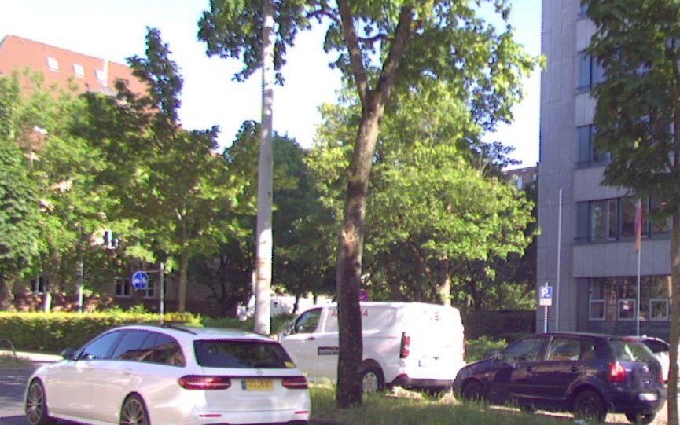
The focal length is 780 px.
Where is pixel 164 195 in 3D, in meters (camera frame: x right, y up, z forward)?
(-3.75, 0.32, 18.58)

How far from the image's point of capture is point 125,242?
58.1 meters

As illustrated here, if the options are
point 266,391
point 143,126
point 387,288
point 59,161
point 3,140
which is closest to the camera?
point 266,391

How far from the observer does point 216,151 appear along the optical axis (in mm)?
19306

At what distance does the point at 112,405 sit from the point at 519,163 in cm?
2977

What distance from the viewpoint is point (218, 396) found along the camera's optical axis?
26.7 ft

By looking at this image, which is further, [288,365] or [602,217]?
[602,217]

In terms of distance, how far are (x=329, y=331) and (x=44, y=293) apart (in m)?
49.1

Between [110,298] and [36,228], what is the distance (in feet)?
116

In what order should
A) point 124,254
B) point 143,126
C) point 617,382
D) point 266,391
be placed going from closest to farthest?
point 266,391
point 617,382
point 143,126
point 124,254

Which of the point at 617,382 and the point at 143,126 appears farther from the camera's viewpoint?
the point at 143,126

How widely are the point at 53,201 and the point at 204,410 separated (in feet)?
147

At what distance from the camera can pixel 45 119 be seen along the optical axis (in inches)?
1846

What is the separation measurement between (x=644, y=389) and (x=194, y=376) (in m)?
6.72

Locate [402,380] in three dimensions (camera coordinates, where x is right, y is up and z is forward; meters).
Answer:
(1.21, -3.13, 14.93)

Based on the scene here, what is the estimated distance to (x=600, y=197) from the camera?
121 feet

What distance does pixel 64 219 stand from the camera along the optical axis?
53.7 metres

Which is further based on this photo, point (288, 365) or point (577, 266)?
point (577, 266)

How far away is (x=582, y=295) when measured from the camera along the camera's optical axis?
3735 centimetres

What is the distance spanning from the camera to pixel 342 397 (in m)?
8.84

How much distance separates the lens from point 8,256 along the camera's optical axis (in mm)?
27252

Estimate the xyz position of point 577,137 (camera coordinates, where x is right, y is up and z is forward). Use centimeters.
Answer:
(1209, 378, 3912)

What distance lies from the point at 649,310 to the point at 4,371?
25.7m
